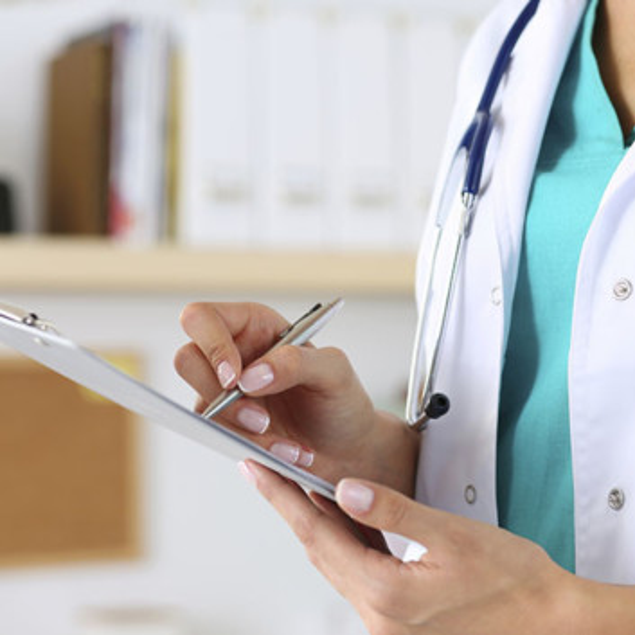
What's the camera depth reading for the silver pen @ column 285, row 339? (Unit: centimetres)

97.6 centimeters.

